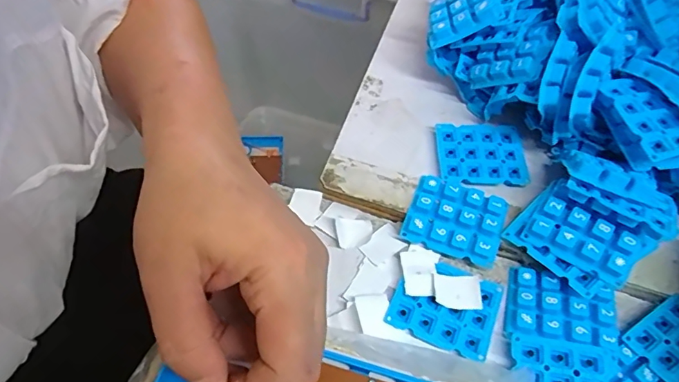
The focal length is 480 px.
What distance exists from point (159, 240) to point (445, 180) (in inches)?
7.85

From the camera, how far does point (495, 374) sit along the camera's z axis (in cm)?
25.1

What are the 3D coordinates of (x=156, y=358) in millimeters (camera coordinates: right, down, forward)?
(-94, 86, 238)

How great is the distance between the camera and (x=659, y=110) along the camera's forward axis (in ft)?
0.948

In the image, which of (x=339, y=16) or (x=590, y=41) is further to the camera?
(x=339, y=16)

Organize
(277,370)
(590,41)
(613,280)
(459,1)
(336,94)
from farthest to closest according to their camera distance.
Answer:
(336,94) → (459,1) → (590,41) → (613,280) → (277,370)

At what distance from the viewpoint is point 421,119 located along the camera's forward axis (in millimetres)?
365

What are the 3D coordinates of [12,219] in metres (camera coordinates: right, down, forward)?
(-0.146, 0.013, 0.205)

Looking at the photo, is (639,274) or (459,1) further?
(459,1)

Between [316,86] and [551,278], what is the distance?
894 millimetres

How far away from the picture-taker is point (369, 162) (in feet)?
1.102

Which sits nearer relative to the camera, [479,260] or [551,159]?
[479,260]

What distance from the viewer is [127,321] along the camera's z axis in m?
0.308

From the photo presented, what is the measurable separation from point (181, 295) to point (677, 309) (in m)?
0.283

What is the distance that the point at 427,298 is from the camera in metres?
0.288

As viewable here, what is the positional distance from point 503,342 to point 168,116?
0.227m

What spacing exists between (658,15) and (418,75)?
15.8 cm

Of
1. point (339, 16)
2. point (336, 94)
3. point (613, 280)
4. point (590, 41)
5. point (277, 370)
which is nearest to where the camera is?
point (277, 370)

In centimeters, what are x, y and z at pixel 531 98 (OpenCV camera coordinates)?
(12.3, -5.9, 31.3)

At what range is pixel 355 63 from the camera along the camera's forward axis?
3.412 ft

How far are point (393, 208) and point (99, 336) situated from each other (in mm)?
210

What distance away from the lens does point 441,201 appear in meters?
0.314

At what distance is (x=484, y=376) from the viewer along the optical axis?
24.7 centimetres
